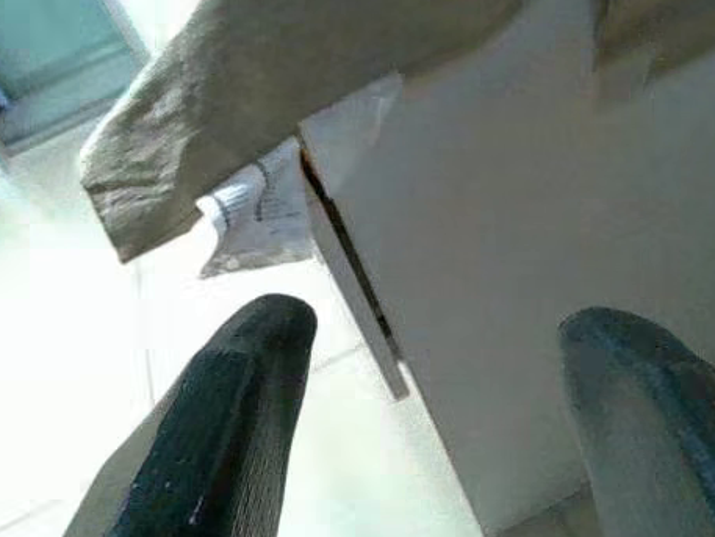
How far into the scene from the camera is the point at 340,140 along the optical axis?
41.0 cm

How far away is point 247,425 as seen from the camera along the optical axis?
0.070 metres

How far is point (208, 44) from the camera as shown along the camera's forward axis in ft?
1.149

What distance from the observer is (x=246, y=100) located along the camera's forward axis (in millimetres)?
373

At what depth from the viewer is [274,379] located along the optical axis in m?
0.080

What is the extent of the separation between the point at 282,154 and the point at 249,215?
4.4cm

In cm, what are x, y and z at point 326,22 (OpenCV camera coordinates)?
(-1.8, -14.1, 36.5)

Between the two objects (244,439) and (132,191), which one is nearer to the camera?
(244,439)

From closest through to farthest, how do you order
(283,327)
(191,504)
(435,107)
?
1. (191,504)
2. (283,327)
3. (435,107)

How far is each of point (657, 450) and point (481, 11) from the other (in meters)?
0.372

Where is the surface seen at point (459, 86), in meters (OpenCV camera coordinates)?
(0.071, -0.126, 0.437)

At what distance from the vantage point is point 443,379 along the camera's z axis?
2.127 feet

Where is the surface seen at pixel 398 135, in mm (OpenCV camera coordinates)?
(29, -94, 447)

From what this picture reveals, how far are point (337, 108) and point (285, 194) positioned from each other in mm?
63

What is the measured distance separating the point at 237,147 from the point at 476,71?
0.174 meters

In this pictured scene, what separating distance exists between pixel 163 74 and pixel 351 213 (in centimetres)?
17.2

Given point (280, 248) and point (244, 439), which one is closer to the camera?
point (244, 439)

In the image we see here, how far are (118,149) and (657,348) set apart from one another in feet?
1.150

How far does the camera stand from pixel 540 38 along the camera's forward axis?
0.433 meters

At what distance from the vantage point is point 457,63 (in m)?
0.423

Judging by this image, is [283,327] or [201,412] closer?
[201,412]

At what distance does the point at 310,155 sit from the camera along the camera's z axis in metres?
0.411

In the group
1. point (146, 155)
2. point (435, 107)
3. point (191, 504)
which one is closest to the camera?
point (191, 504)
